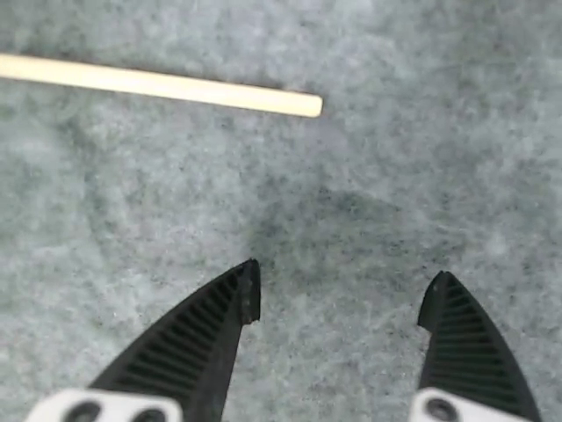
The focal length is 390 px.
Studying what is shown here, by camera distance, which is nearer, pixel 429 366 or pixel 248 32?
pixel 429 366

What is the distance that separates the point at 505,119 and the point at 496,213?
1.11 inches

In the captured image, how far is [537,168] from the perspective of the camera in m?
0.120

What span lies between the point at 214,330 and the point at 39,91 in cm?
8.3

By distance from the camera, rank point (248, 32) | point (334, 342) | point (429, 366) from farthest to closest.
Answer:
point (334, 342) → point (248, 32) → point (429, 366)

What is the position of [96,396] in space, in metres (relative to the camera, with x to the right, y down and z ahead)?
(-0.035, 0.034, 0.072)

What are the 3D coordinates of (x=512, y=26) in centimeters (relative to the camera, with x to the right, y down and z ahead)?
(6.3, -5.2, 11.1)

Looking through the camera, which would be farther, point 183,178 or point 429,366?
point 183,178

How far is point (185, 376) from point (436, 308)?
0.217 ft

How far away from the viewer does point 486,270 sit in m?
0.127

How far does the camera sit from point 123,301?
12.6 cm

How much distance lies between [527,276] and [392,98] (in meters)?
0.072

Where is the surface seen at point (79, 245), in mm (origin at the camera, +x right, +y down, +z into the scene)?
(-64, 10, 122)

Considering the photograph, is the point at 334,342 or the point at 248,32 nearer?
the point at 248,32

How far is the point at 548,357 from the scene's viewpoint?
0.439 ft

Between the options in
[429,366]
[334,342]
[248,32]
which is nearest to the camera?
[429,366]

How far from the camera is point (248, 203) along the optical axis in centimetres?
12.1

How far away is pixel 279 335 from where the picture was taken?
0.130m

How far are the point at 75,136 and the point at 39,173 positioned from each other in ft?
0.051

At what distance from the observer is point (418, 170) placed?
11.9cm

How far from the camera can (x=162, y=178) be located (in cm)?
11.8

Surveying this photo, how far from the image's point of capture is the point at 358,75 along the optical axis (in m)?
0.113

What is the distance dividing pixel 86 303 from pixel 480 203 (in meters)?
0.127
